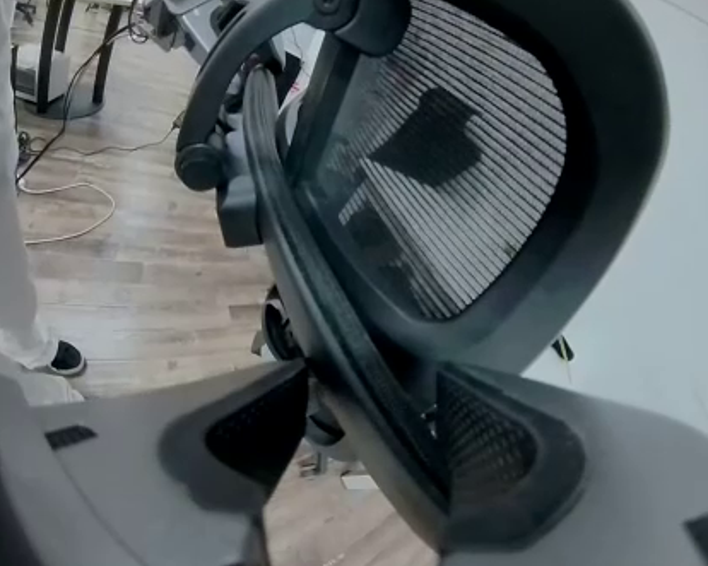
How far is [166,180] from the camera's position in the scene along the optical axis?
1.172 m

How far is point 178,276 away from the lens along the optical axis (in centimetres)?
99.4

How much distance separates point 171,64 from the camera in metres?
1.790

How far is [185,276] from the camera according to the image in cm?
101.5

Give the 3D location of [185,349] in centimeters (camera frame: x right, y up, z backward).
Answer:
(-62.8, -26.9, -88.7)

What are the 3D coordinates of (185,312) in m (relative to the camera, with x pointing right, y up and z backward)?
(-0.673, -0.137, -0.951)

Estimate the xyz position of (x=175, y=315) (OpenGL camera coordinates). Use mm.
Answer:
(-693, -148, -910)

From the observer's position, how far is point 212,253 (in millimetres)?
1170

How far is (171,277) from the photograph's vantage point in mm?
969

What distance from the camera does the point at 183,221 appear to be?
3.724 ft

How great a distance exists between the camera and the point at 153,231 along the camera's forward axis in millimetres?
997

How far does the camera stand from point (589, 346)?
2.405 feet
